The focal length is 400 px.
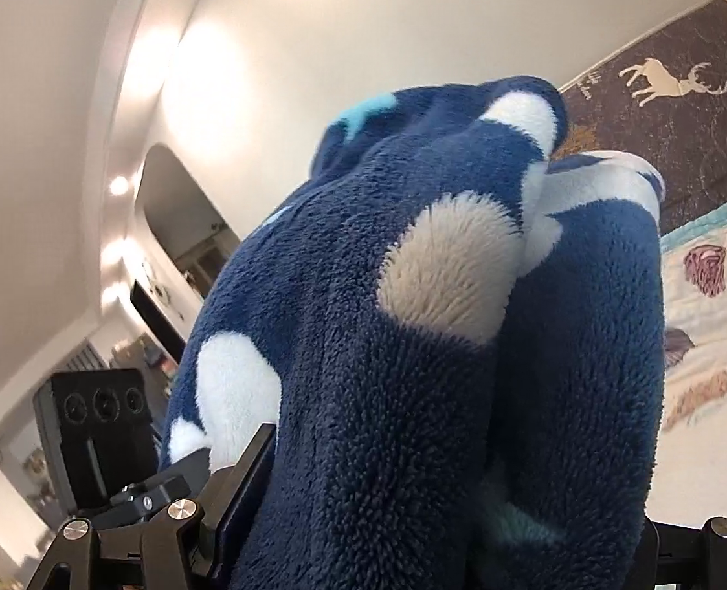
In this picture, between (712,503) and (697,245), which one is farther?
(697,245)

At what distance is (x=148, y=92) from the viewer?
5.701ft

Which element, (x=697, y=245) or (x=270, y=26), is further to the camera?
(x=270, y=26)

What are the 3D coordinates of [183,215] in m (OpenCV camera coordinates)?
(-1.626, -0.735, 3.307)

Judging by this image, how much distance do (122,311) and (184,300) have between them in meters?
1.671

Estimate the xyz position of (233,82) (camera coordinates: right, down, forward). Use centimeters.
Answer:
(-58.9, -94.3, 152.7)

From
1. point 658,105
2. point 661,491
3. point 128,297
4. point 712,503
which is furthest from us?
point 128,297

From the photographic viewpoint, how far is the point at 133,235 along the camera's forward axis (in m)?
2.967

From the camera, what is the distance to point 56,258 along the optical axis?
2.728m

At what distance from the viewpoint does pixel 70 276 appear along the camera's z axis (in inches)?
122.74

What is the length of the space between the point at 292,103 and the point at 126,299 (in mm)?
3346

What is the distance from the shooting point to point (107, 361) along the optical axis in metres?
3.906

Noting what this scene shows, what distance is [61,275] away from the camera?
9.747 feet

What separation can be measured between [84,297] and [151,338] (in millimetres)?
925

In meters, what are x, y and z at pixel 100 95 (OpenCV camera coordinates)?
(-1.407, -1.071, 1.578)

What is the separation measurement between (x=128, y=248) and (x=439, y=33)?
3145 millimetres

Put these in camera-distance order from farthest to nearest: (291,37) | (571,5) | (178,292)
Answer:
(178,292), (291,37), (571,5)

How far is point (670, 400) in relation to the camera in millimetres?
405

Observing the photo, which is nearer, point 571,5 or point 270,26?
point 571,5

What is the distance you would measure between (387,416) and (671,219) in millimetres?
800

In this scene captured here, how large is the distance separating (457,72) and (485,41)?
138 mm

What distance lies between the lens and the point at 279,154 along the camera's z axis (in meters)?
1.600

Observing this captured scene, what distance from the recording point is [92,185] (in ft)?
7.190
